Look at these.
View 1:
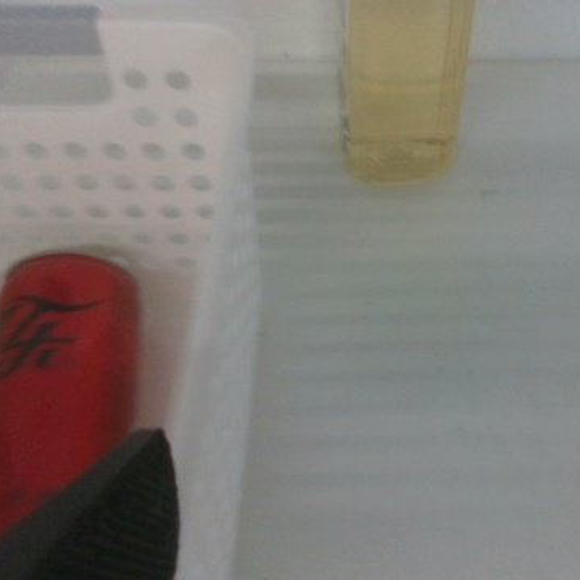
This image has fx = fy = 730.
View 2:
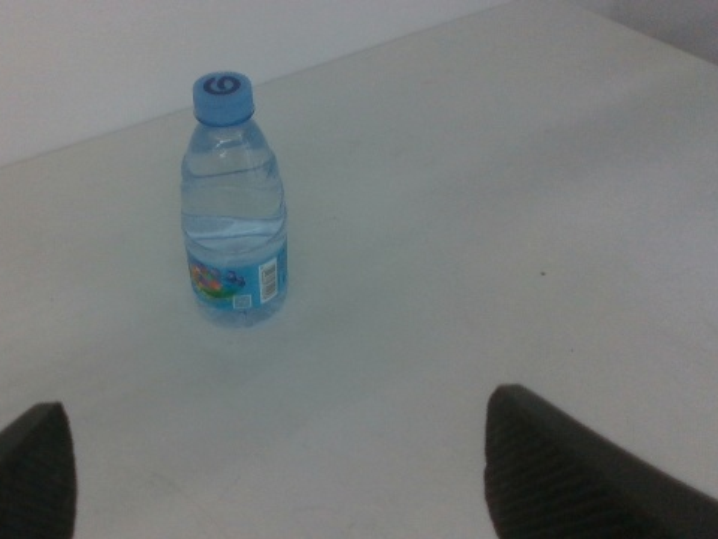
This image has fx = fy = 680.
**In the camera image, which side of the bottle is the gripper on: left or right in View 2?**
Right.

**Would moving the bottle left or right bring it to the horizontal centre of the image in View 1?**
Left.

